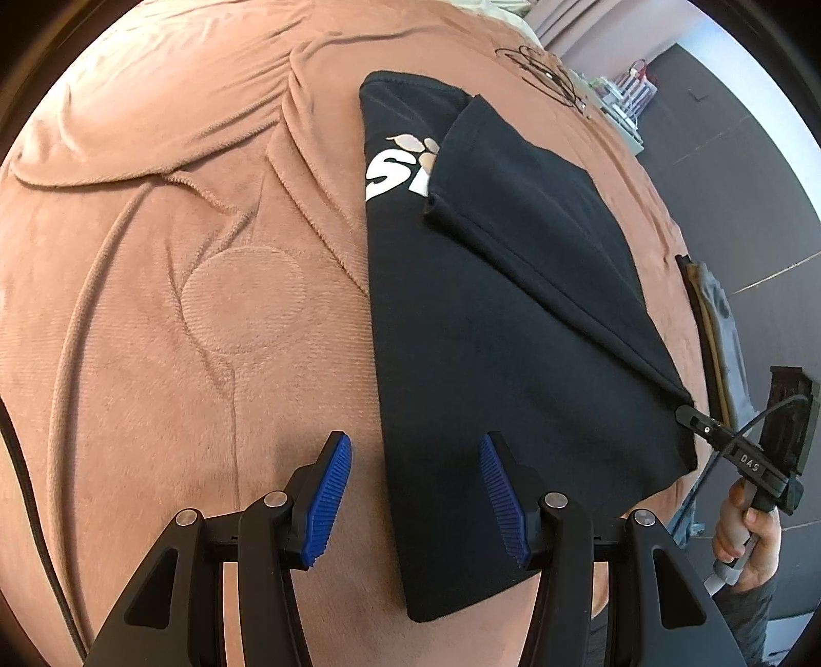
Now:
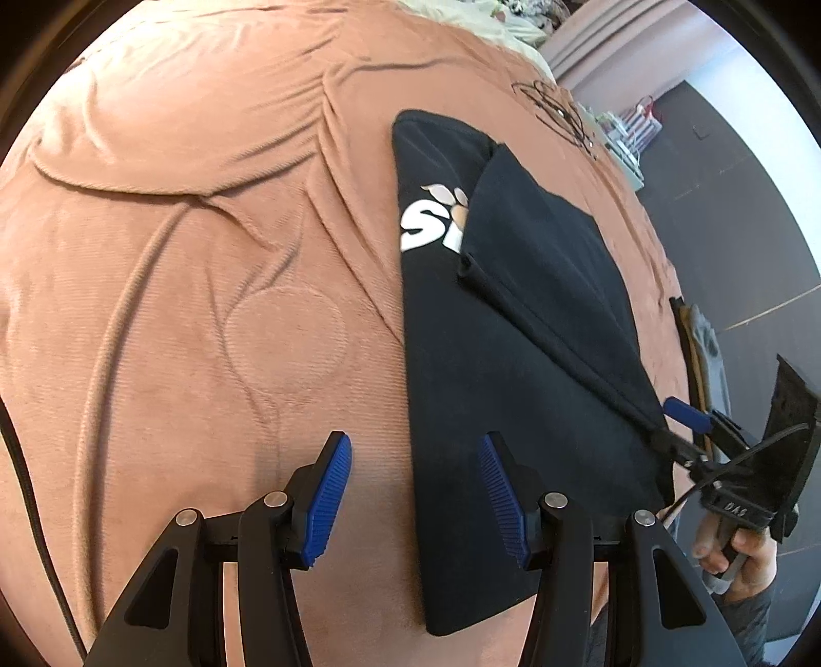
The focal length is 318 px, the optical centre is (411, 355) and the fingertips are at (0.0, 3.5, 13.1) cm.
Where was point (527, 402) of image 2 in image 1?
[514, 354]
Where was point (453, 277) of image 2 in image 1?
[419, 218]
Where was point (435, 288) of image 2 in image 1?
[400, 231]
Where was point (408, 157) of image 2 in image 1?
[375, 114]
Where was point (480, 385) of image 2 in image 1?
[456, 334]
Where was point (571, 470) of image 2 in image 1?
[573, 434]
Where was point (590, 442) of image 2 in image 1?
[593, 401]
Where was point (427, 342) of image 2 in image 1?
[394, 290]
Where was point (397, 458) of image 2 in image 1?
[364, 418]
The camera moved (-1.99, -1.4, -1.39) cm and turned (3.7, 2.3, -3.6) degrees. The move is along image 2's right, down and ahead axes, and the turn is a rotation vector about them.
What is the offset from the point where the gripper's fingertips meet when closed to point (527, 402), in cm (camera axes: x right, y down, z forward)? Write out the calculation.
Match in image 1: (514, 354)
Lens distortion: too large to triangulate
Depth by eye: about 16.6 cm
Right of the camera: about 6.4 cm
Down from the camera: about 2.6 cm
Offset = (right, down, depth) - fingertips = (6.4, 2.6, 16.6) - (0.0, 3.5, 13.1) = (6.4, -0.9, 3.5) cm
Would the fingertips close on that exact spot? no
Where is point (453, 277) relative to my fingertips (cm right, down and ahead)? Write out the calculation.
Match in image 1: (419, 218)
Lens distortion: small
With the camera's turn undone = (419, 218) rotated by (-3.7, -2.3, 3.6) degrees = (414, 242)
Disparity in x = 414 - 453 = -39 px
Pixels from centre = 414 - 411 = 3 px
Depth = (focal length * move right - pixels from centre * move ahead) / disparity = (318 * (-1.99) - 3 * (-1.39)) / (-39) = (-632.82 - (-4.17)) / (-39) = -628.65 / (-39) = 16.1 cm
Right of the camera: about 2.2 cm
Down from the camera: about -4.1 cm
Offset = (right, down, depth) - fingertips = (2.2, -4.1, 16.1) - (0.0, 3.5, 13.1) = (2.2, -7.6, 3.0) cm
Would the fingertips close on that exact spot? no
